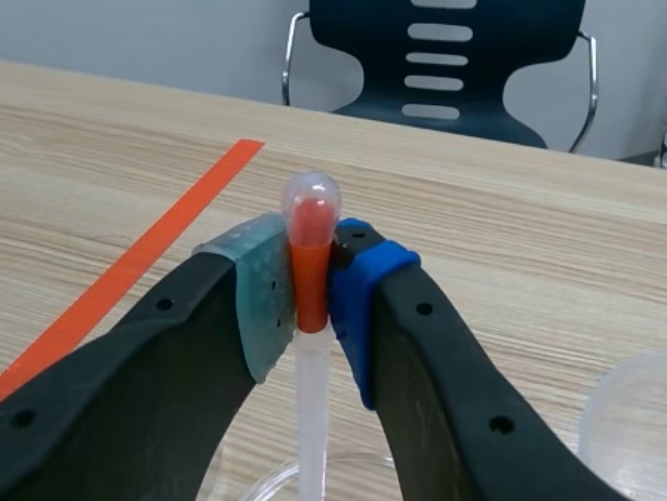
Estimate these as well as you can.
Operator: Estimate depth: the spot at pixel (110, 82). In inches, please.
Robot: I'd estimate 20 in.
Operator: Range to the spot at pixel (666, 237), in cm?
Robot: Around 33 cm.
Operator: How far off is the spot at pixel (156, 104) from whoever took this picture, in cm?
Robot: About 47 cm.
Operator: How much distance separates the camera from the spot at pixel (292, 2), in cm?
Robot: 101 cm, roughly.
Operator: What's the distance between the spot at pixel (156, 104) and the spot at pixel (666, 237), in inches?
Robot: 15 in
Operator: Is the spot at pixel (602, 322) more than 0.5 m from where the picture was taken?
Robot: Nope
